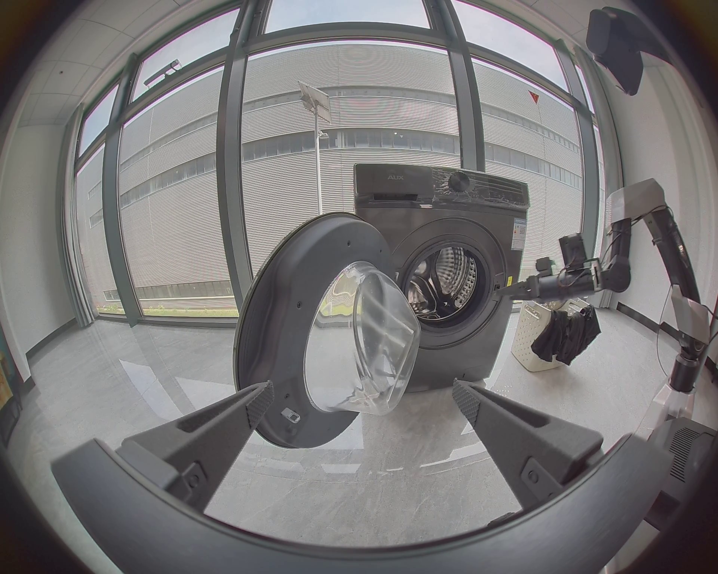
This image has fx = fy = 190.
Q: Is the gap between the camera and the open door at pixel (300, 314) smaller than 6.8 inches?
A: No.
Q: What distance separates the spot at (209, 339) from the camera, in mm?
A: 1146 millimetres.
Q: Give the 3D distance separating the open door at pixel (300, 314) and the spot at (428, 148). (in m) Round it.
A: 1.28 metres.
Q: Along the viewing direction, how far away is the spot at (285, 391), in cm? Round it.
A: 22 centimetres.
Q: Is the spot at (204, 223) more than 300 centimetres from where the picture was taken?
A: No.
